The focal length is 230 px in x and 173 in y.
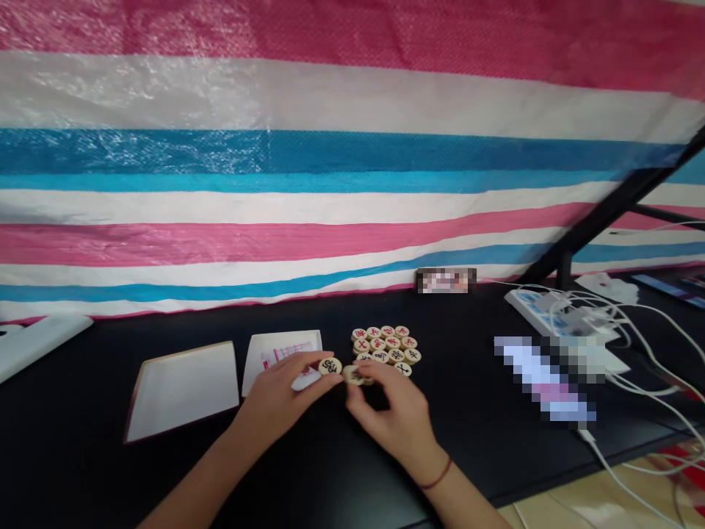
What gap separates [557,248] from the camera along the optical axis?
0.59 metres

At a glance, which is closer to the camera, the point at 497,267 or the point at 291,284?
the point at 291,284

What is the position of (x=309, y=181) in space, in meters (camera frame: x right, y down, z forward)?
(-0.049, -0.122, 0.254)

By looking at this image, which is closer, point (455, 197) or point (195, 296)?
point (455, 197)

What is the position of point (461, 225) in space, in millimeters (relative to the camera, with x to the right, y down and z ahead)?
(182, -87, 405)

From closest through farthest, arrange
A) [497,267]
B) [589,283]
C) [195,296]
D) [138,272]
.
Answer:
[138,272]
[195,296]
[497,267]
[589,283]

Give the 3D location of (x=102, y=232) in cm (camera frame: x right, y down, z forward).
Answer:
(-31.2, -5.3, 26.5)

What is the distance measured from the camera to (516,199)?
38.9cm

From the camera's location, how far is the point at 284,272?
1.167 ft

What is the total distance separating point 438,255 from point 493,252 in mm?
136

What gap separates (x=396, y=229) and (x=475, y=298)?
0.37m

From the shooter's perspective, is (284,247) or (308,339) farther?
(308,339)

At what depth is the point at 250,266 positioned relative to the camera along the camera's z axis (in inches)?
12.90

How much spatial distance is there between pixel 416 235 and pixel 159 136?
0.34 meters

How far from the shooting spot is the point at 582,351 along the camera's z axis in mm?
451

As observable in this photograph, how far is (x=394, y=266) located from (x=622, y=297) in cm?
66.2

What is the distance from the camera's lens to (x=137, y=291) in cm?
33.8

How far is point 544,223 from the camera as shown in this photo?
0.51 metres

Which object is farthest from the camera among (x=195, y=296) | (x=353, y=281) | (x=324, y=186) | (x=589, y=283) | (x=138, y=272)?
(x=589, y=283)

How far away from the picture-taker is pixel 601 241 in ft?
2.03

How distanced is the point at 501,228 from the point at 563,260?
25.2 cm

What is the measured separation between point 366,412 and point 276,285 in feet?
0.83

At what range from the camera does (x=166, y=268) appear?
0.984 feet
